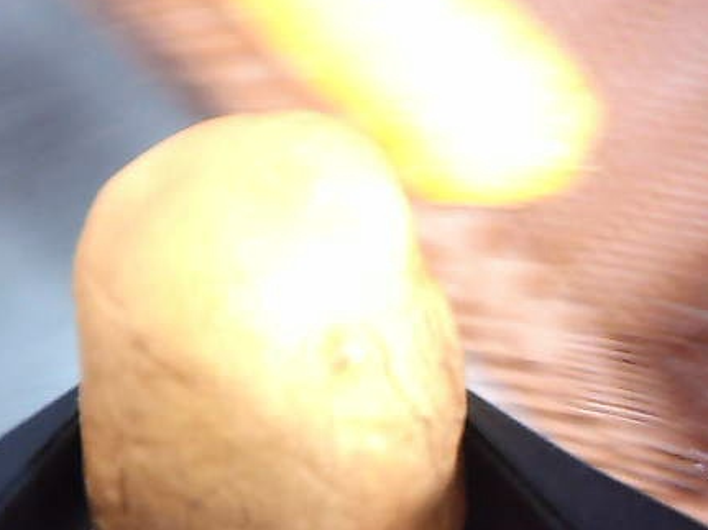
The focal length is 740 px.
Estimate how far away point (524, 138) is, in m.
0.216
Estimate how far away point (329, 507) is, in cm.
8.5
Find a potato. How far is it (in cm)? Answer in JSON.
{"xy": [271, 394], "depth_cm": 8.4}
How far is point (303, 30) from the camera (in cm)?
21.7
